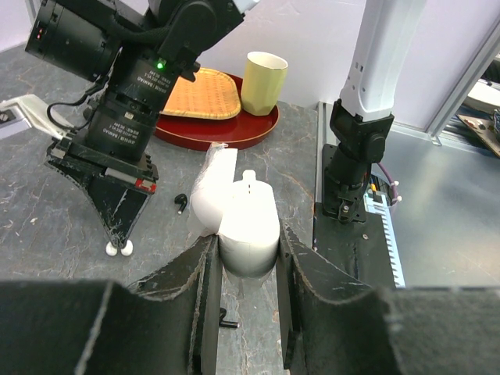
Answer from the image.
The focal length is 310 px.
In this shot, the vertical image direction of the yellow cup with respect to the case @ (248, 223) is up.
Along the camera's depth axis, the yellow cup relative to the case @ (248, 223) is farther.
